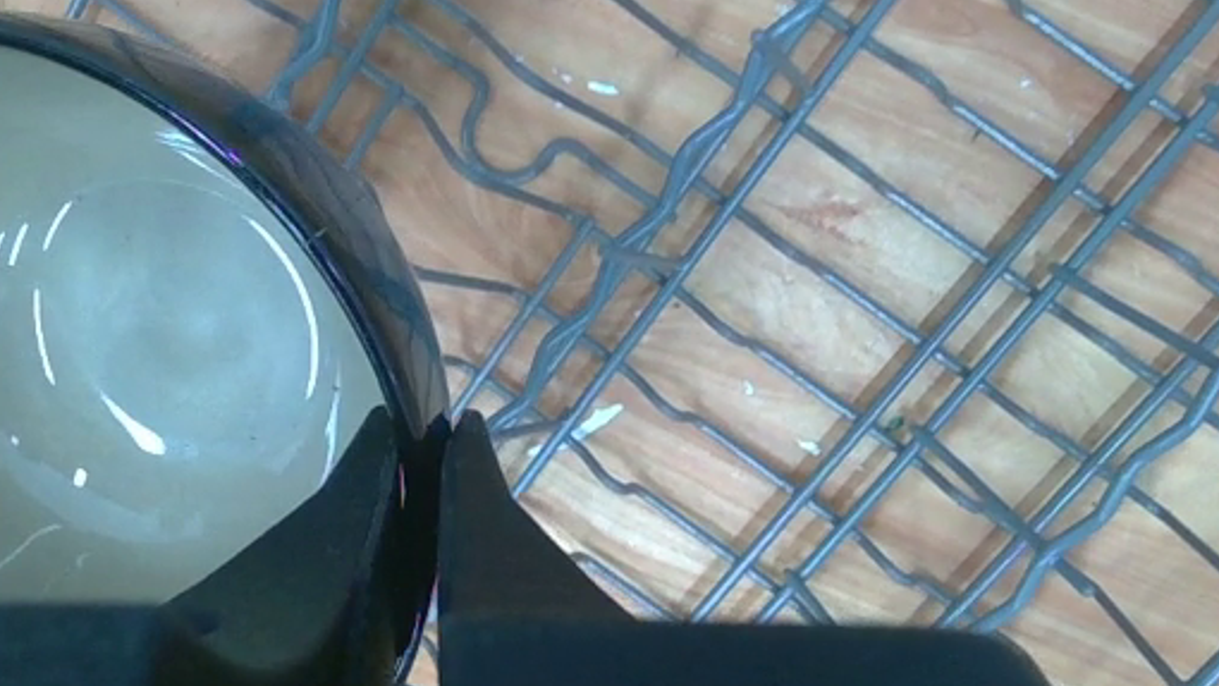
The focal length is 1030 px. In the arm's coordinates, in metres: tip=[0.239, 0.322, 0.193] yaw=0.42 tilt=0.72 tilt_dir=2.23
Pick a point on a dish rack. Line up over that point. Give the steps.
Dish rack: pixel (780, 307)
Going straight down, the gripper lands at: (566, 269)
Gap right in the picture ≈ 0.063 m
Gap up in the picture ≈ -0.011 m
Picture right, in the arm's axes = (cos(yaw), sin(yaw)) = (cos(0.42), sin(0.42)) = (0.913, 0.408)
Picture up, in the arm's axes = (-sin(yaw), cos(yaw)) = (-0.408, 0.913)
Move = gap right · picture right + gap up · picture up = 0.063 · (0.913, 0.408) + (-0.011) · (-0.408, 0.913) = (0.062, 0.016) m
New position = tip + move = (0.239, 0.322) + (0.062, 0.016) = (0.301, 0.338) m
Distance to move = √(0.062² + 0.016²) = 0.064 m
Lined up to begin with (within 0.02 m)? 0.064 ≥ 0.02, so no
